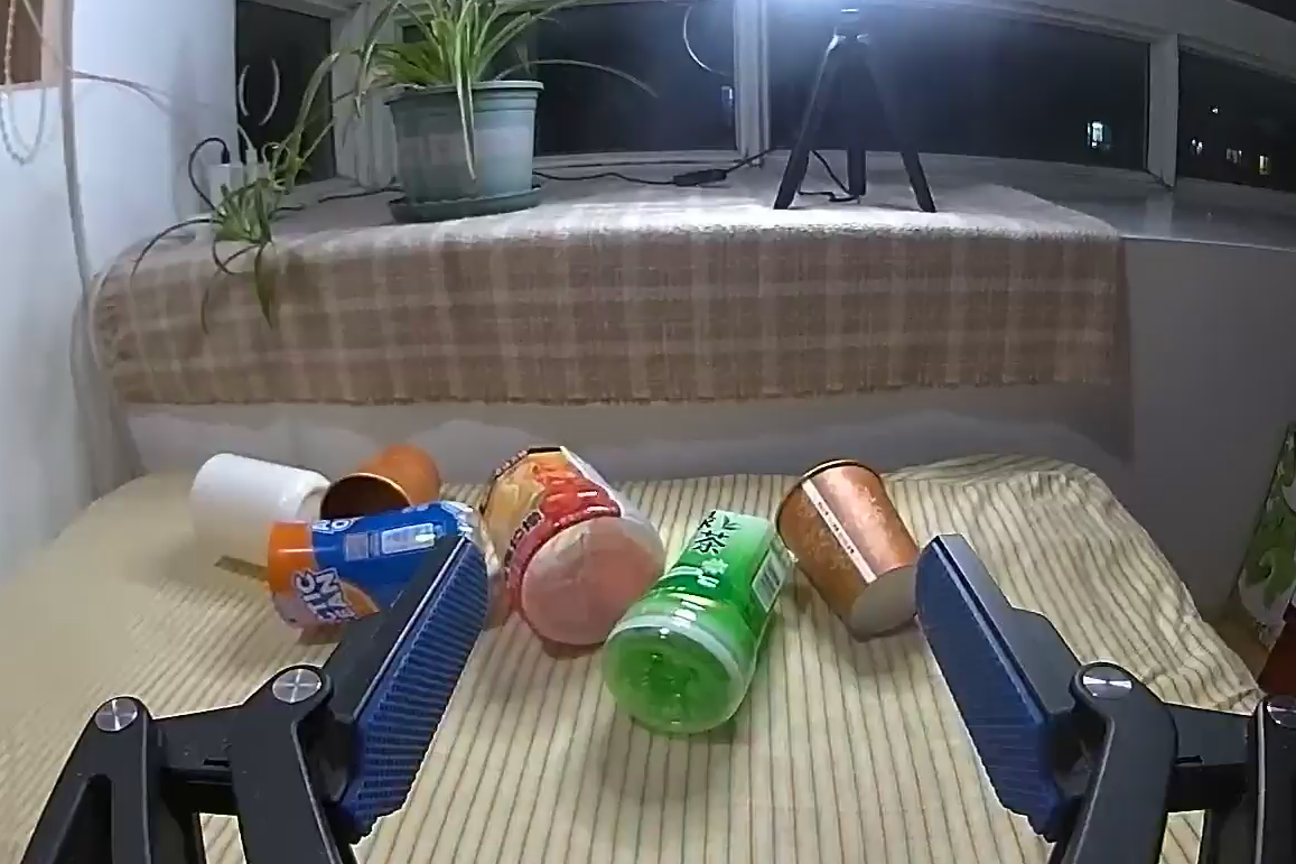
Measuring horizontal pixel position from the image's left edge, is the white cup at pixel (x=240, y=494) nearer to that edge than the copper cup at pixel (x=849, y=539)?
yes
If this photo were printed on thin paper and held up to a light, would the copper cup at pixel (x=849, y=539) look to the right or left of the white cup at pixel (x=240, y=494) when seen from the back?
left
